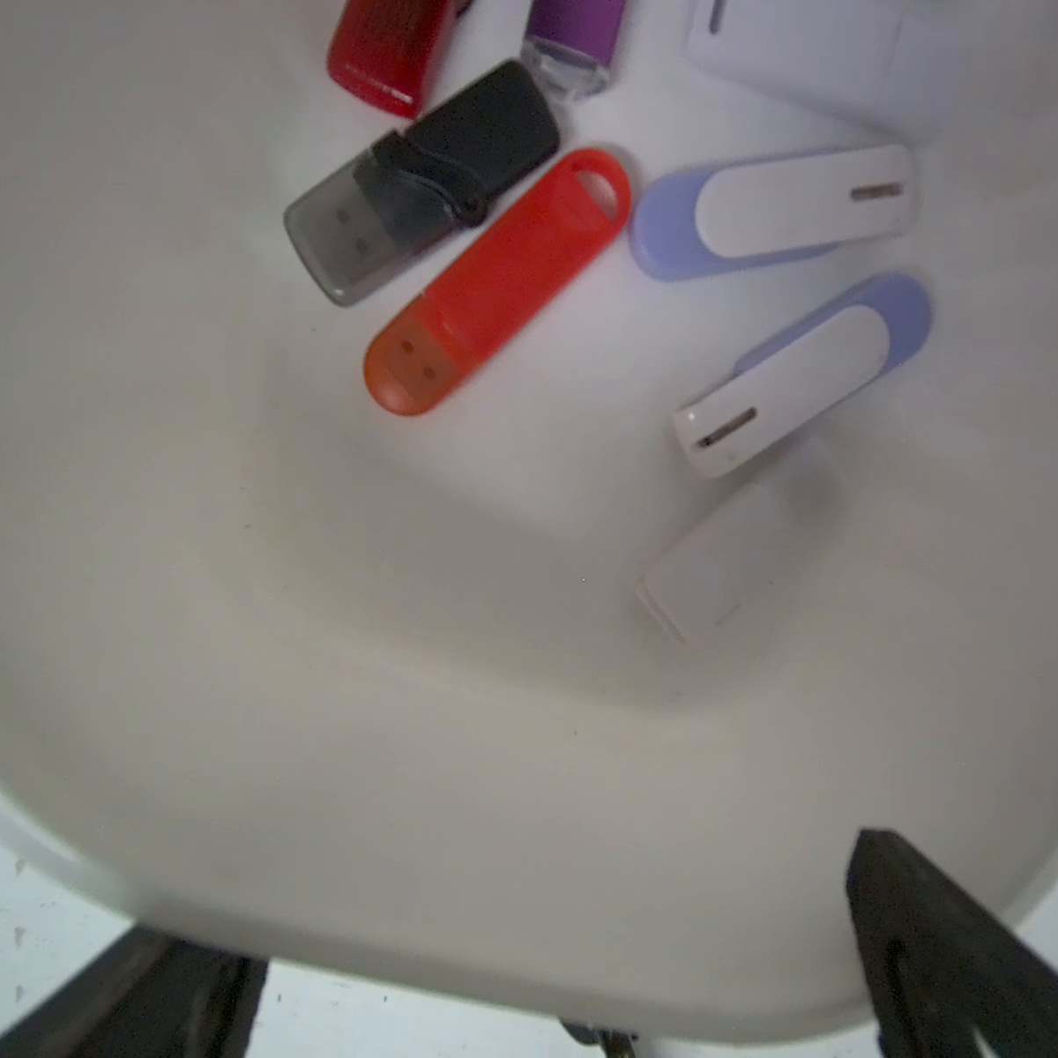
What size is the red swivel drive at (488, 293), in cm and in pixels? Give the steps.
Actual size ≈ 6.7 cm
Endpoints: (376, 401), (621, 167)
Size in the image = √((621 − 376)² + (401 − 167)²) = 339 px
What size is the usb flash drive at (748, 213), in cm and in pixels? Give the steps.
Actual size ≈ 6.3 cm
Endpoints: (629, 234), (915, 186)
Size in the image = √((915 − 629)² + (234 − 186)²) = 290 px
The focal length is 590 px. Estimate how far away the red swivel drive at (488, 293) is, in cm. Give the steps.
Depth = focal length × actual size ÷ size in the image = 590 × 6.7 ÷ 339 = 11.7 cm
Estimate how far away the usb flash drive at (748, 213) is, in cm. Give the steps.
Depth = focal length × actual size ÷ size in the image = 590 × 6.3 ÷ 290 = 12.8 cm
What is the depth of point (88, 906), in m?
0.146
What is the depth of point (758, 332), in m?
0.132
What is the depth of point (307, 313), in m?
0.122
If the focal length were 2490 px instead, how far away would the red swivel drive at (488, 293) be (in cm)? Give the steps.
Depth = focal length × actual size ÷ size in the image = 2490 × 6.7 ÷ 339 = 49.2 cm
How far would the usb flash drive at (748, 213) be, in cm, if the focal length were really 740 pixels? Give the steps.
Depth = focal length × actual size ÷ size in the image = 740 × 6.3 ÷ 290 = 16.1 cm
